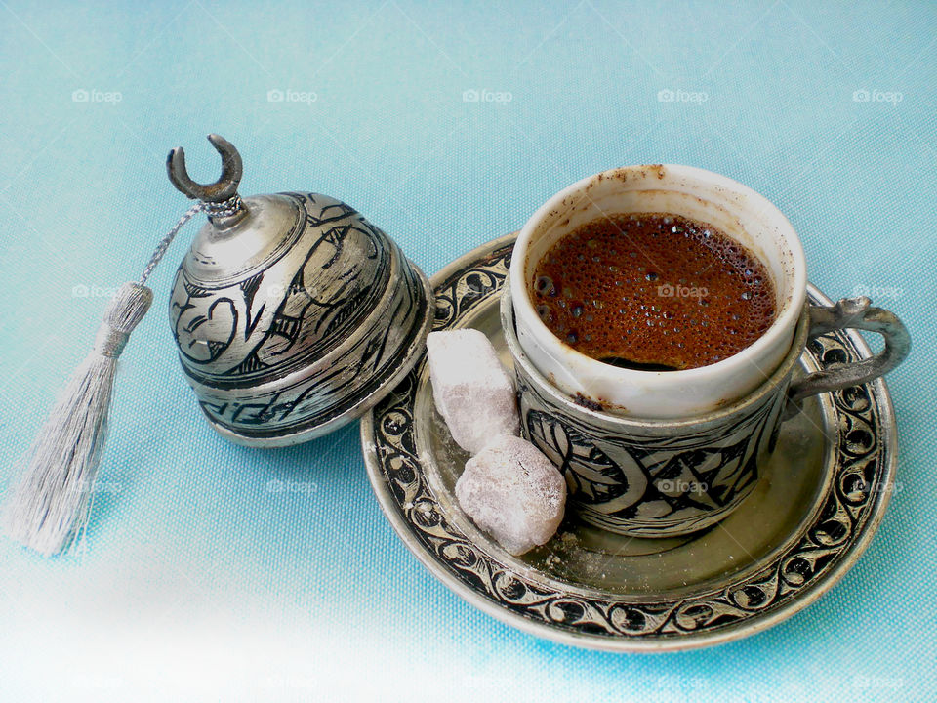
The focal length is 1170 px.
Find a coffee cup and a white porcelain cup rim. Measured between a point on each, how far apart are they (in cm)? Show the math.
Coffee cup: at (680, 411), depth ≈ 22.4 cm
White porcelain cup rim: at (665, 382), depth ≈ 21.8 cm
Offset in the image plane ≈ 0.7 cm
Depth offset = 22.4 - 21.8 = 0.6 cm
Total distance = sqrt(offset in the image plane^2 + depth offset^2) = sqrt(0.7^2 + 0.6^2) = 0.9 cm
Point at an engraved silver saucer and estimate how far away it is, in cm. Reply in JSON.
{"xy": [638, 571], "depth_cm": 25.3}
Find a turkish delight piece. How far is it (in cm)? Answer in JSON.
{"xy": [471, 388], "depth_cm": 26.3}
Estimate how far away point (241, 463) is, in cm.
30.4
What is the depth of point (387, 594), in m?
0.280
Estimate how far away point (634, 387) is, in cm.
21.9
